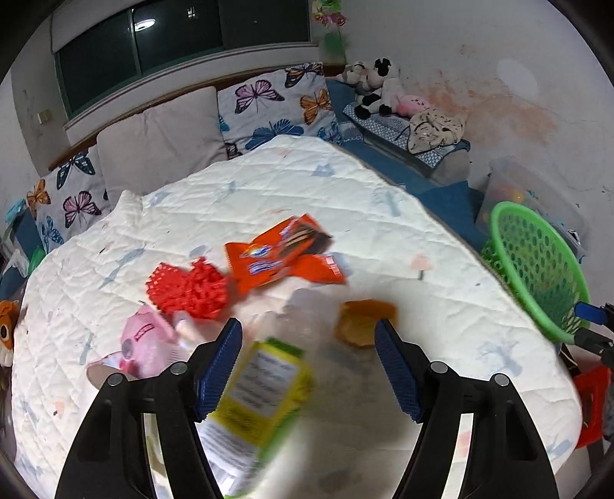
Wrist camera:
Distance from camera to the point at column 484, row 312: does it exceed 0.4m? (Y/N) N
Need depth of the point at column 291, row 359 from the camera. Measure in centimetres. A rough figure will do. around 13cm
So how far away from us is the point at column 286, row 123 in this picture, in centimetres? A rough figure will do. around 91cm
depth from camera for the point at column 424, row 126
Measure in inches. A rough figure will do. around 31in
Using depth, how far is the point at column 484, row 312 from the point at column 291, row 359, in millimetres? around 196mm
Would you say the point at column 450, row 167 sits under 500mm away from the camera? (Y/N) N
